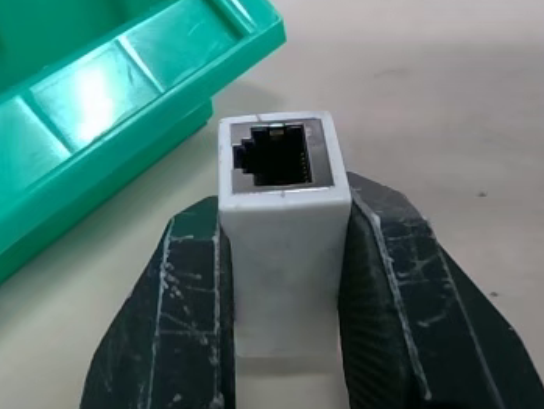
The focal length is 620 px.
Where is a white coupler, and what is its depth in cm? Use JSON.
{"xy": [282, 242], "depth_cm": 8.6}
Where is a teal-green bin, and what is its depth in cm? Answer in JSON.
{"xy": [63, 120], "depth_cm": 14.2}
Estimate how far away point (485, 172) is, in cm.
14.6
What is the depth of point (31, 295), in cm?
14.5
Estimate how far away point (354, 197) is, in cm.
8.4
